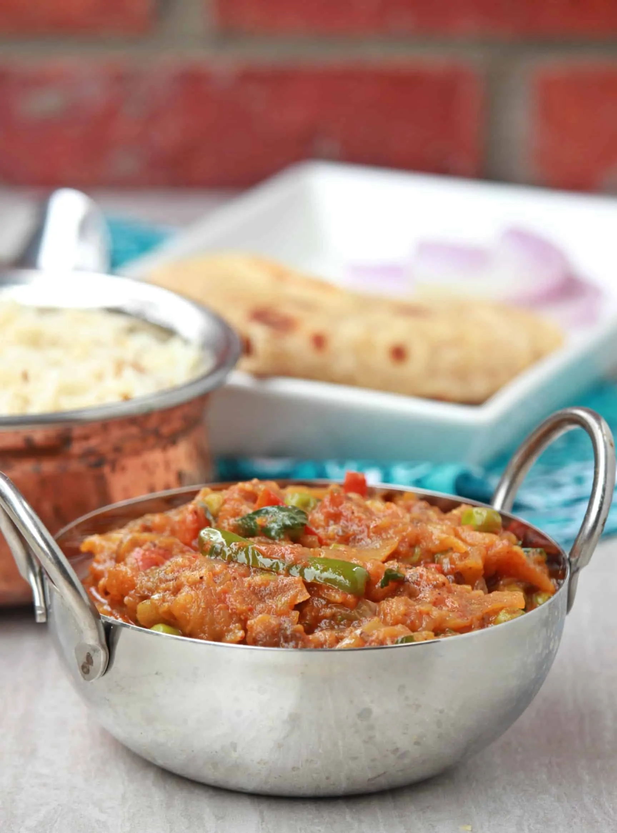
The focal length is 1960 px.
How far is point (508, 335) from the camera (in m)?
0.75
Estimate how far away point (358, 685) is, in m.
0.48
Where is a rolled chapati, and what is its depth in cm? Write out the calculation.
Position in the image: (364, 330)
Endpoints: (152, 280), (558, 346)
Apparent size = √((558 − 152)² + (346 − 280)²) = 411 px
True size ≈ 15.5 cm
Distance = focal length × true size ÷ apparent size = 1960 × 15.5 ÷ 411 = 73.9 cm
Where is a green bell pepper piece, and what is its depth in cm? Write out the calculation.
Position in the image: (304, 570)
Endpoints: (199, 540), (366, 583)
Apparent size = √((366 − 199)² + (583 − 540)²) = 172 px
True size ≈ 4.5 cm
Distance = focal length × true size ÷ apparent size = 1960 × 4.5 ÷ 172 = 51.3 cm
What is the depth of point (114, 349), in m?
0.66
